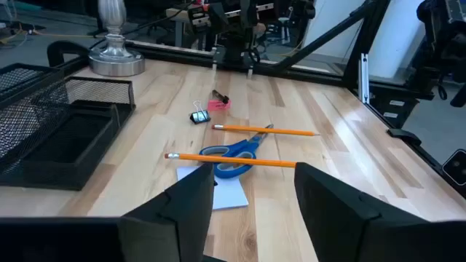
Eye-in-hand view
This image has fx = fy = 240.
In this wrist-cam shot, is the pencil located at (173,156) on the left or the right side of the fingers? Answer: left
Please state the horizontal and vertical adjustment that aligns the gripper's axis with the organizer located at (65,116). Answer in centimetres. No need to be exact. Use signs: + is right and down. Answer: (-23, 3)
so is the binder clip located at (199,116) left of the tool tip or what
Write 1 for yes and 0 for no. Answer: 1
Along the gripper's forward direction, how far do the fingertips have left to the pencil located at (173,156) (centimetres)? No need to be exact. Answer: 19
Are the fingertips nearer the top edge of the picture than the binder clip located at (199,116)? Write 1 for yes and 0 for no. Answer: 0
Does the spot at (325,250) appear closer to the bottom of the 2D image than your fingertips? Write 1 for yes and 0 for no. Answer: 1
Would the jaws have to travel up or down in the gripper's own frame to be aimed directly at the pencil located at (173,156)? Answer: down
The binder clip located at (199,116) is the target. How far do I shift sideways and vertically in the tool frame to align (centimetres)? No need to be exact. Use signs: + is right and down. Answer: (-7, 6)
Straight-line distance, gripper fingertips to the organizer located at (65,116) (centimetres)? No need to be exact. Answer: 31
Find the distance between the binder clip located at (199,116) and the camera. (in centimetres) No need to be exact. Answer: 43
